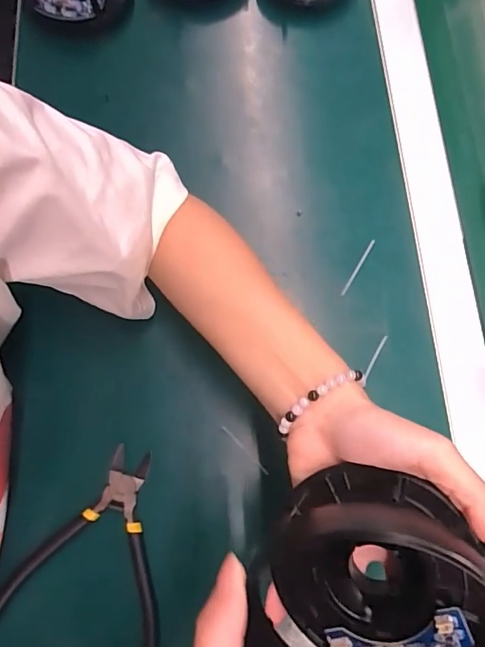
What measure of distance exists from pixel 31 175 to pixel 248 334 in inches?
5.33

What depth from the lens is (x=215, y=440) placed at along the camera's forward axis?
0.347 m

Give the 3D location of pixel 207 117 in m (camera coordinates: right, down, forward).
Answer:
(-0.031, -0.187, 0.423)

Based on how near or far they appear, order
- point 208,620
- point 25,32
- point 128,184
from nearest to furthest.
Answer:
point 208,620
point 128,184
point 25,32

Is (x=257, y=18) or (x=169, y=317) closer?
(x=169, y=317)

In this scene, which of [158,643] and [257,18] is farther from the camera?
[257,18]

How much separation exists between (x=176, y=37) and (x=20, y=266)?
297mm

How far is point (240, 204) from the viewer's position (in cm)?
39.9

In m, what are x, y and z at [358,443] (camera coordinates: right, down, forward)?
(0.055, 0.056, 0.217)

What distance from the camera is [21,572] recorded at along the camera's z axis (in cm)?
32.0

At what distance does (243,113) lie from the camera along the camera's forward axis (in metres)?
0.422

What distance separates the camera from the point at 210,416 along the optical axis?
35.1 centimetres

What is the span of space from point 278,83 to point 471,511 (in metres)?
0.381

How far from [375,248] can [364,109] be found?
125mm

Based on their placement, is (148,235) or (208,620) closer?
(208,620)

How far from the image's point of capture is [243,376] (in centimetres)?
27.5

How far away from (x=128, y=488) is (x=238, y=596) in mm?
165

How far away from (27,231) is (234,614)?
209mm

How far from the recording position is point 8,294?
27.7cm

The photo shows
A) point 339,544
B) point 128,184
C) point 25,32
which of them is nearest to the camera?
point 339,544

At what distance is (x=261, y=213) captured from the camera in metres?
0.397

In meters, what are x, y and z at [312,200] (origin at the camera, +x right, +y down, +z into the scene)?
(0.061, -0.106, 0.399)

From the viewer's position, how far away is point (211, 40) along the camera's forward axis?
0.442 metres
